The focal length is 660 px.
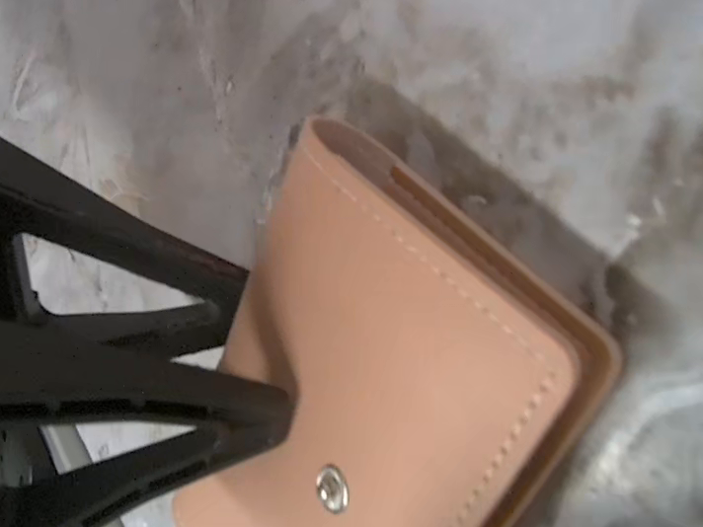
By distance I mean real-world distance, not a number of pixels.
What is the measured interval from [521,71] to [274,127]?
7.1 centimetres

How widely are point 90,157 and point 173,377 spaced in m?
0.16

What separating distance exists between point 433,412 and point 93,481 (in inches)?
2.94

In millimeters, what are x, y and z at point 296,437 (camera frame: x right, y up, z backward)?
(-11, -34, -135)

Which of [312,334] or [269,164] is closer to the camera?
[312,334]

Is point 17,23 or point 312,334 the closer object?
point 312,334

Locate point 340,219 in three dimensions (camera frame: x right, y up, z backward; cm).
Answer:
(-0.2, 0.7, -12.6)

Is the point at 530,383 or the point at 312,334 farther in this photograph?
the point at 312,334

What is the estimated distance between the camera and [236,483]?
15.1 centimetres

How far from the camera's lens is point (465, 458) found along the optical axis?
104 mm

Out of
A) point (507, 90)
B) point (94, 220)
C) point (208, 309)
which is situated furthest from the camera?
point (208, 309)

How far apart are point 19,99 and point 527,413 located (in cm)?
30.2

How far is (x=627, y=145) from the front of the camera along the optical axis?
10.4 centimetres

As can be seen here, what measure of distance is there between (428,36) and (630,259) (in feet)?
0.19

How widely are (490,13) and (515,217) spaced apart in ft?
0.11

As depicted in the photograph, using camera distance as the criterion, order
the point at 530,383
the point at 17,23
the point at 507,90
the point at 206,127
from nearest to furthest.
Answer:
the point at 530,383 < the point at 507,90 < the point at 206,127 < the point at 17,23

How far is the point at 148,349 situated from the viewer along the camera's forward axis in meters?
0.16

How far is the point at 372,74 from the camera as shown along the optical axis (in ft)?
0.47

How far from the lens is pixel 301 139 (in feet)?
0.44

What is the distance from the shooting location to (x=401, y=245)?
11.4 cm

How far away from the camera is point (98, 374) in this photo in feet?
0.38

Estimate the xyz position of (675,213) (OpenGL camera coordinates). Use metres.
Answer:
(0.047, 0.006, -0.098)

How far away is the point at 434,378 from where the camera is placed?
10.9cm
